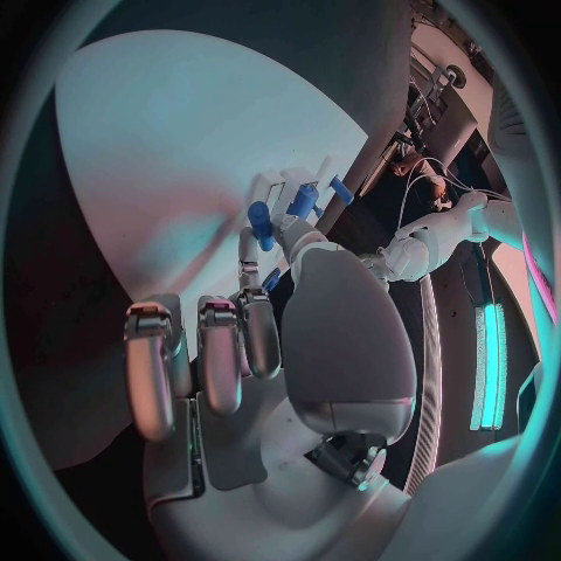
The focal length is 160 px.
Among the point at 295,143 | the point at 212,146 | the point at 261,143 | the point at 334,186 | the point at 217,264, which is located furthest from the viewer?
the point at 334,186

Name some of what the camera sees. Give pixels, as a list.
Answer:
- bright cyan-green light bar (484, 365)

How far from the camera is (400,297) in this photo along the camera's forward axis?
1607 mm

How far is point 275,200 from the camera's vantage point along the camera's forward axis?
0.436ft

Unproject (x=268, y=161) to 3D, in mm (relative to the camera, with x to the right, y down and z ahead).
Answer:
(-6, -74, 110)

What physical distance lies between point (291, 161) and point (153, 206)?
119 millimetres

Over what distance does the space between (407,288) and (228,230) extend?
2523 mm

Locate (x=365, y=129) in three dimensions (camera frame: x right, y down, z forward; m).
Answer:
(0.156, -0.212, 0.201)

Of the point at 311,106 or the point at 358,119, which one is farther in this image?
the point at 358,119

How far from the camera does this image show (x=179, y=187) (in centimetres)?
7.0

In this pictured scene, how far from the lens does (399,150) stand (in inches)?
40.50

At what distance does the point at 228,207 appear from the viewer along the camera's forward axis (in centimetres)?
11.3

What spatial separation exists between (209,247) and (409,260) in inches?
15.55

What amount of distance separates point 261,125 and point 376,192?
97.13 inches

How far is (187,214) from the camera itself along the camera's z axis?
0.282 ft

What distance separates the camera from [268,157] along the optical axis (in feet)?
0.349

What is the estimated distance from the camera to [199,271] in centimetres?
13.4

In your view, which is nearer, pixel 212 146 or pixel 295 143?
pixel 212 146
